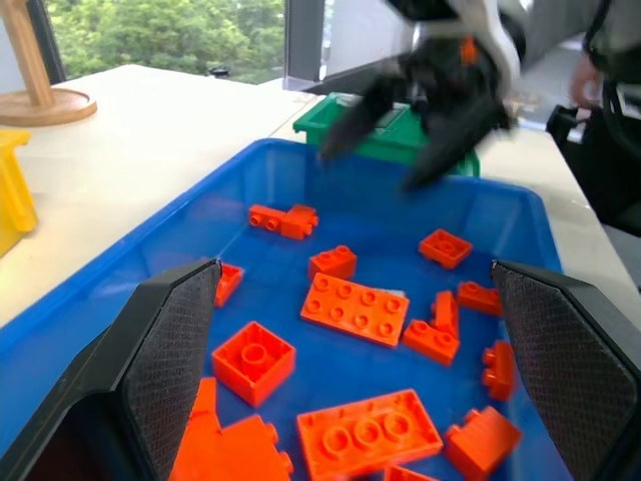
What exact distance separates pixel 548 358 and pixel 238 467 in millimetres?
128

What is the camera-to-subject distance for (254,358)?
0.203 m

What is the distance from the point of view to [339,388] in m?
0.205

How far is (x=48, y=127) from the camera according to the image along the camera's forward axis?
476mm

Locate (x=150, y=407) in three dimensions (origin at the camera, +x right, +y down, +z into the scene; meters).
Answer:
(-0.028, 0.026, 0.063)

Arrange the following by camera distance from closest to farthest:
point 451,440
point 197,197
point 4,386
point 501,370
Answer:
point 4,386
point 451,440
point 501,370
point 197,197

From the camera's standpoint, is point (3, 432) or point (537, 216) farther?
point (537, 216)

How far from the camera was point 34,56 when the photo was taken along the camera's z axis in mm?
474

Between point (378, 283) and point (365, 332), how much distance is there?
0.188ft

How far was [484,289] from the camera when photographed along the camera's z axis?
267mm

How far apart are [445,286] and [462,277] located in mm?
19

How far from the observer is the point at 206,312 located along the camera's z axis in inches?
3.55

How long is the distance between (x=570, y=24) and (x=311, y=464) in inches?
11.91

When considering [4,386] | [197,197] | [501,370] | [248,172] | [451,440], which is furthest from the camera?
[248,172]

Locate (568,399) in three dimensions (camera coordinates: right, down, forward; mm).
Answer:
(44, 27, 70)

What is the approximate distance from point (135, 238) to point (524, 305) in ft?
0.609

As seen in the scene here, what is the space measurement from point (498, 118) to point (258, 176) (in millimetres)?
188

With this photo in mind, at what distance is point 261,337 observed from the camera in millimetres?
207

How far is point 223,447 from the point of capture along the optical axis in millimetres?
158

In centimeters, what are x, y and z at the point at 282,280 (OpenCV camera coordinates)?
(-2.7, 2.4, 27.2)

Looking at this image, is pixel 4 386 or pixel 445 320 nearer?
pixel 4 386

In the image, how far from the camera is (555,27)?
0.252m
